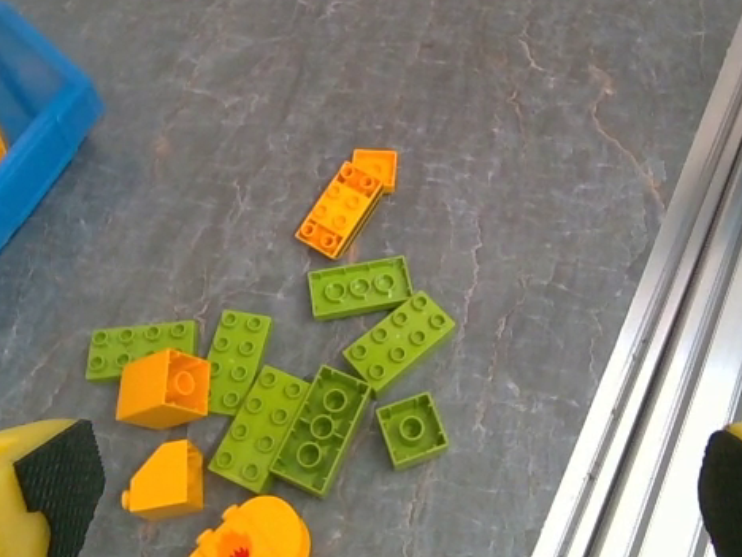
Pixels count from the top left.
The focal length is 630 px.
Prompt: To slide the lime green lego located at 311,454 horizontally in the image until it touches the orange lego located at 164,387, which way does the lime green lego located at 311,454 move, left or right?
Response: left

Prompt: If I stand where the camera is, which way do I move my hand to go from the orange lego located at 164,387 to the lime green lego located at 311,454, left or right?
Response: right

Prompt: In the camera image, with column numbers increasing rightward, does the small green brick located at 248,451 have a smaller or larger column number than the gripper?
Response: smaller

